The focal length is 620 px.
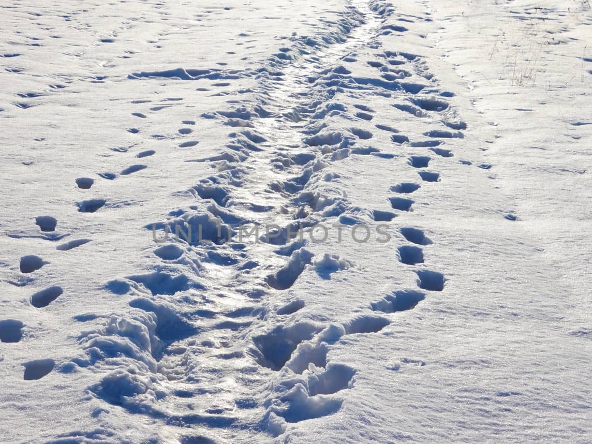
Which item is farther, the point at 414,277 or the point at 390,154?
the point at 390,154

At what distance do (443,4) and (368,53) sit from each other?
5.67m

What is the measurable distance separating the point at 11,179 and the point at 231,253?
7.32ft

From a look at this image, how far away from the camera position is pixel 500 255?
15.1 ft

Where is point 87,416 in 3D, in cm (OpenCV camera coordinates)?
(-99, 92, 290)

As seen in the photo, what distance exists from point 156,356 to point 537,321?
2.31 m

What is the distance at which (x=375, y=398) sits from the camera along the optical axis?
122 inches

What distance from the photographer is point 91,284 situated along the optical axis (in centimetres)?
393

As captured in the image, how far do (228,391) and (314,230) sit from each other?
5.92 feet

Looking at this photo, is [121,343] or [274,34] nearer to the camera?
[121,343]

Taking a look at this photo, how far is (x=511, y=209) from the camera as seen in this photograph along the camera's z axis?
540cm

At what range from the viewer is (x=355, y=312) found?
3765 millimetres

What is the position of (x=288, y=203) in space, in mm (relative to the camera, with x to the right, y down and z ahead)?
(-67, -158, 5357)

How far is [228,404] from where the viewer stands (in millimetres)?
3187

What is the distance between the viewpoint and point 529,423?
9.98 ft

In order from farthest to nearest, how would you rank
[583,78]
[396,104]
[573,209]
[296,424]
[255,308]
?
[583,78] > [396,104] > [573,209] > [255,308] > [296,424]

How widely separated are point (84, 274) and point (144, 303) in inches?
23.3

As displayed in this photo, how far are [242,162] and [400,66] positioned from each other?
14.4 feet

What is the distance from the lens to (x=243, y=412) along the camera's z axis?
313cm

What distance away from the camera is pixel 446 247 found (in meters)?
4.65

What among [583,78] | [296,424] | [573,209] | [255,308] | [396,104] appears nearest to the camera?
[296,424]

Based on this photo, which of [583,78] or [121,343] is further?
[583,78]

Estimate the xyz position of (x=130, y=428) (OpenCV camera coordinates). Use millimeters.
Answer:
(-782, 977, 2885)
